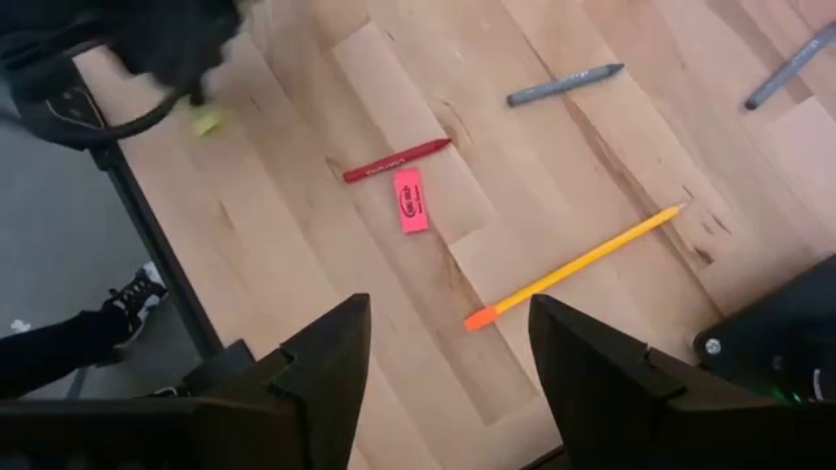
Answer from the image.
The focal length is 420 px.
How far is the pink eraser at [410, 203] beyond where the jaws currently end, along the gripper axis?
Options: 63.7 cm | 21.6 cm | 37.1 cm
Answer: 21.6 cm
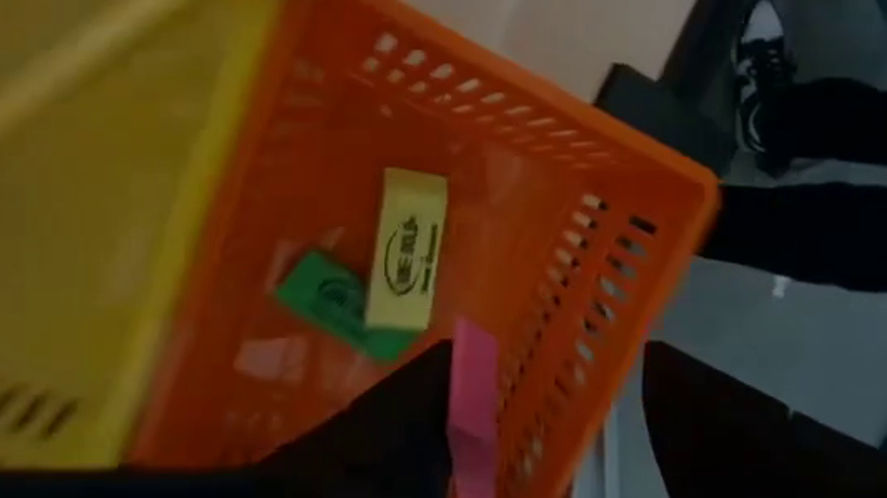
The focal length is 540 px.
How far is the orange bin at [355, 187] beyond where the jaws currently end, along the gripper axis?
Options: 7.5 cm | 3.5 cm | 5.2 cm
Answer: 7.5 cm
